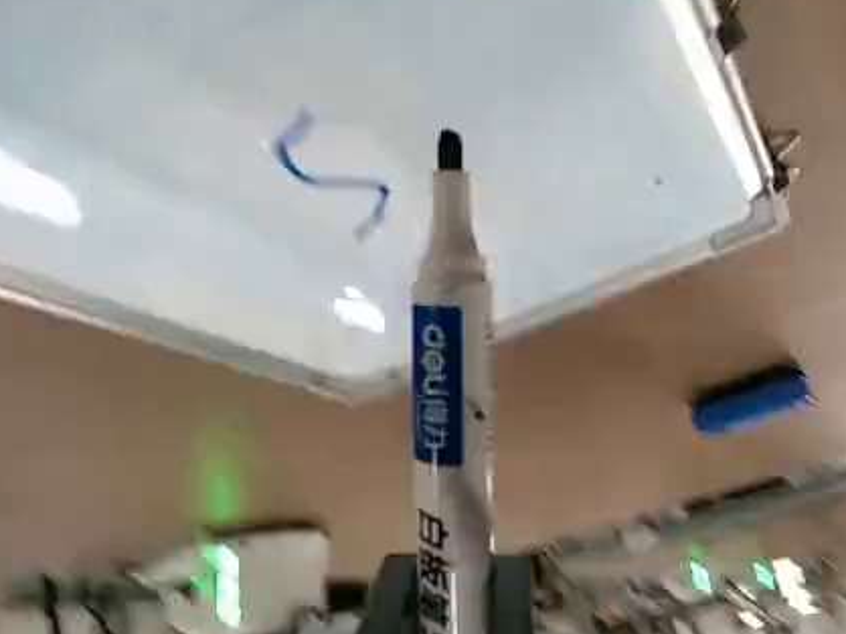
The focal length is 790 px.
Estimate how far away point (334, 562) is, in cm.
103.0
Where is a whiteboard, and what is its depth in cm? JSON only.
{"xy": [96, 27], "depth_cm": 22.2}
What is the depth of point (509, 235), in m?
0.387
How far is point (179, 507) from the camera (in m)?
0.674
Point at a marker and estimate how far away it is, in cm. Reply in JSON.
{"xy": [450, 290], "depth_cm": 13.1}
